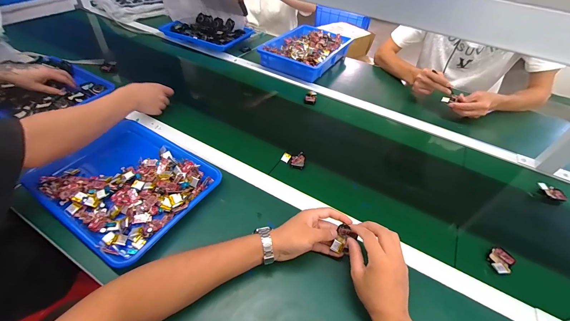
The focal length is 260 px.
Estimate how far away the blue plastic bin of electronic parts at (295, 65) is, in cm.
101.4
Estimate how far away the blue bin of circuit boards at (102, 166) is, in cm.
55.0
